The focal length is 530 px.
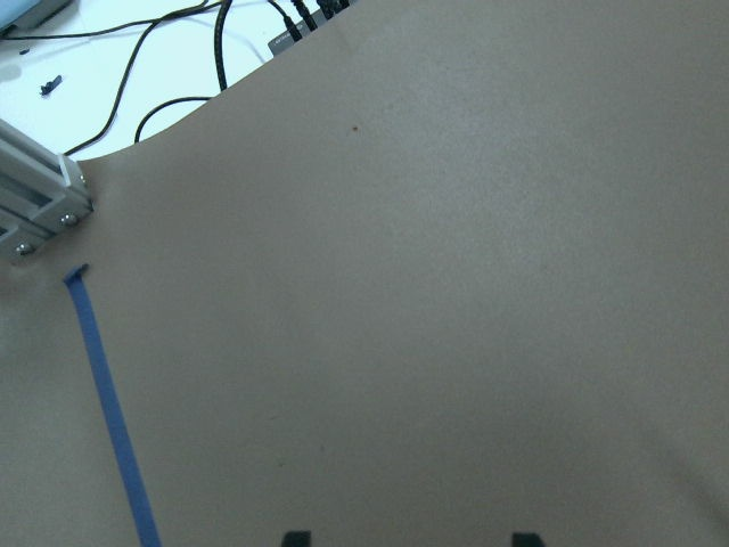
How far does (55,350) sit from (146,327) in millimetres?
60

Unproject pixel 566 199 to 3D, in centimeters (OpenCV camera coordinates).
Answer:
(9.5, -3.4, 24.8)

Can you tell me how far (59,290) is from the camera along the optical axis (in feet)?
1.032

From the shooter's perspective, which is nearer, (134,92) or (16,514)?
(16,514)

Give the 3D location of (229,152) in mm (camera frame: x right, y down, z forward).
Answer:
(-81, -71, 314)

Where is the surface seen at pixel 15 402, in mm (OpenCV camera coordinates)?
(-199, 74, 298)

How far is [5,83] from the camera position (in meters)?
0.561

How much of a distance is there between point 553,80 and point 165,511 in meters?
0.288

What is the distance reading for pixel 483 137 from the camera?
27.1 cm

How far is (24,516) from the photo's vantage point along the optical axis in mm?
273

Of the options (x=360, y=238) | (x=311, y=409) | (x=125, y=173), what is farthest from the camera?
(x=125, y=173)

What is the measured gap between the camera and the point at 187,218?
0.306 metres

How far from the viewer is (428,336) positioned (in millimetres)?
245

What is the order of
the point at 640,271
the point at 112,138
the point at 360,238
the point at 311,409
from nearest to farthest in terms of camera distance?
the point at 640,271, the point at 311,409, the point at 360,238, the point at 112,138

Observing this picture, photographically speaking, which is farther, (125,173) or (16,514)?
(125,173)

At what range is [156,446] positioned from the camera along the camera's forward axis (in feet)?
0.871

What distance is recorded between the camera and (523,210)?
0.829ft

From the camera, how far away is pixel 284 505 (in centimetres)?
23.9

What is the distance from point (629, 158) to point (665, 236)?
0.041m

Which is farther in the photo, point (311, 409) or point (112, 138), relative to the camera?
point (112, 138)

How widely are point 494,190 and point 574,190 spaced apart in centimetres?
3.7

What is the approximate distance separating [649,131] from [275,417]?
0.224m

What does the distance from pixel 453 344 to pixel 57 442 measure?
21.8cm
